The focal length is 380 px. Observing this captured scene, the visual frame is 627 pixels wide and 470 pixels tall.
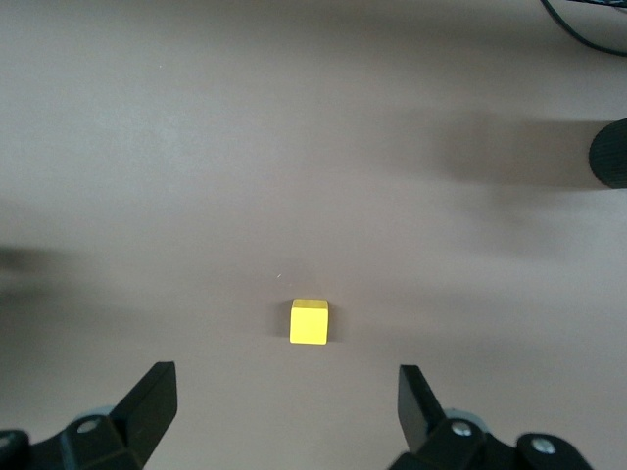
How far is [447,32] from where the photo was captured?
523 mm

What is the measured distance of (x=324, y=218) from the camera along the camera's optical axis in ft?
1.792

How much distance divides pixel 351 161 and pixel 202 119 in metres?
0.219

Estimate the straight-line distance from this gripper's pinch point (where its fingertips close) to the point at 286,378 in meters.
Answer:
0.433

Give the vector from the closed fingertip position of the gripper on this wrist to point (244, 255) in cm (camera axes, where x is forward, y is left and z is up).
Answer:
(38.8, 9.3, 3.3)

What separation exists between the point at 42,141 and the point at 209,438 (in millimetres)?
504

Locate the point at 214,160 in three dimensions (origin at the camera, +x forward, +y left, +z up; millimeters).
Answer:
(541, 146, 109)

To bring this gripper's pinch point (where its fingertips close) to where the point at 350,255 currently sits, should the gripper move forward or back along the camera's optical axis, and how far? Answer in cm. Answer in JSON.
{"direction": "forward", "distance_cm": 38.6}

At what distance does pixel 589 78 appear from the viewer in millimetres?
525

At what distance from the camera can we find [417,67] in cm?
52.7

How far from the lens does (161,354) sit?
56.6 centimetres

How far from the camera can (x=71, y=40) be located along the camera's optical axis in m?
0.529

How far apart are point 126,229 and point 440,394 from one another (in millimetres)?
525

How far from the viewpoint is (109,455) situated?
9.4 cm

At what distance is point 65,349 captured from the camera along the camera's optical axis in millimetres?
567

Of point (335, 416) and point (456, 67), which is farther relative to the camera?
point (335, 416)

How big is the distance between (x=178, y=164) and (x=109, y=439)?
0.488m

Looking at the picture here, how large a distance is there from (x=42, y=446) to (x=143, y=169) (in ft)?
1.625

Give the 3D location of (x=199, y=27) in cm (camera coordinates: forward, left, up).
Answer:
(52.6, 16.3, 29.2)

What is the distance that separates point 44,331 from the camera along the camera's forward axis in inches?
22.25

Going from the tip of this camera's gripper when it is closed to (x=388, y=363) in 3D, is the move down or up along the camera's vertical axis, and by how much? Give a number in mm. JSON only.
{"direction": "down", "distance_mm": 130}

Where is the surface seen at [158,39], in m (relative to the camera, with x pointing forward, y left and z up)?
(0.528, 0.222, 0.277)

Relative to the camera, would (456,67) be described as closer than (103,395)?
Yes

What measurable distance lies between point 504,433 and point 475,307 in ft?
0.659
